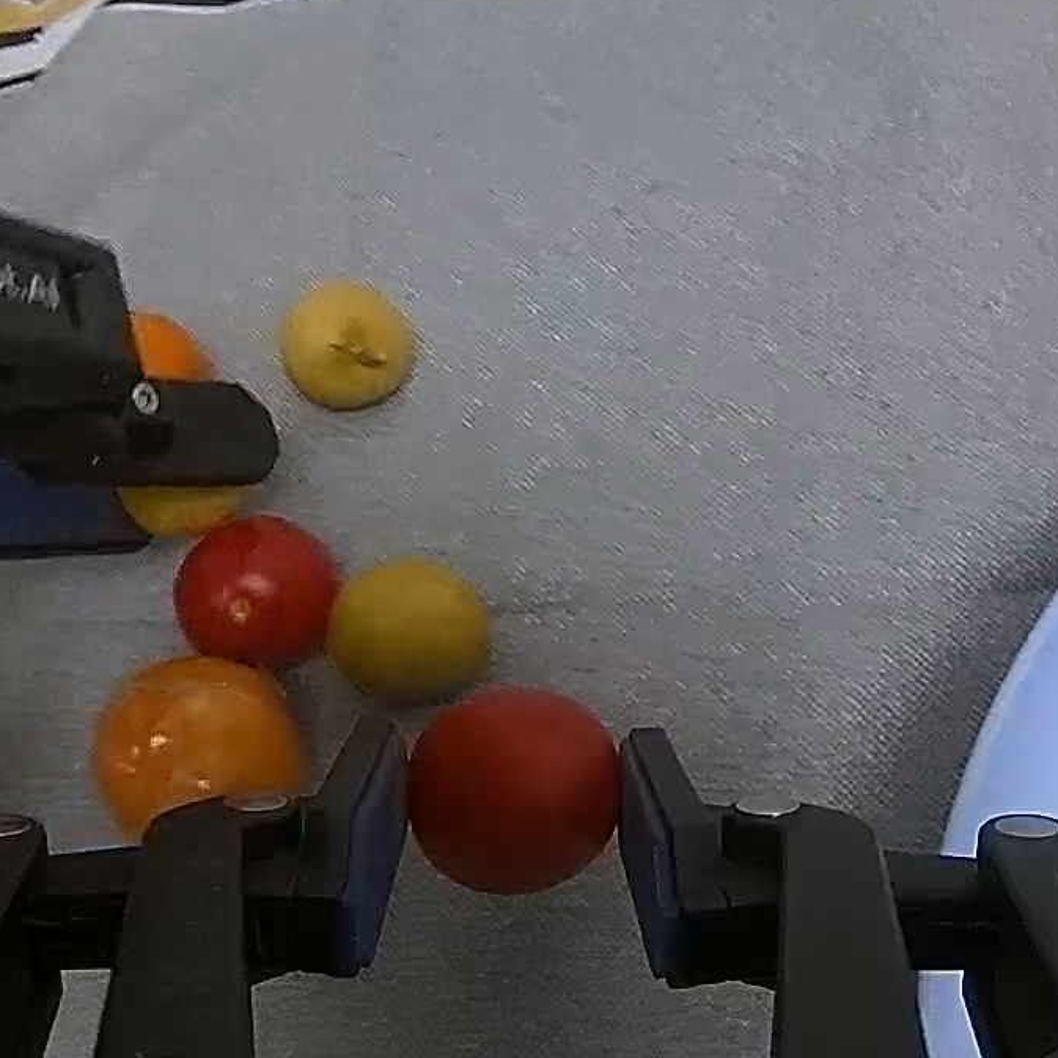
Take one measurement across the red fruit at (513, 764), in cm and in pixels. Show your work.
Physical span ≈ 2.5 cm
Edge pixels: (513, 687), (513, 893)
Span in pixels = 893 − 687 = 206 px
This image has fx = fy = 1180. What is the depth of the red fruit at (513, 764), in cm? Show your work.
Distance from the camera = focal length × physical span / span in pixels = 1180 × 2.5 / 206 = 14.3 cm
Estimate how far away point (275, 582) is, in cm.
21.2
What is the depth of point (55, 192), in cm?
31.5
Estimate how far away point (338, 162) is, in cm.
29.3
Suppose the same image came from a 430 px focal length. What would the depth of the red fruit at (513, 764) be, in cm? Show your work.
Distance from the camera = focal length × physical span / span in pixels = 430 × 2.5 / 206 = 5.2 cm
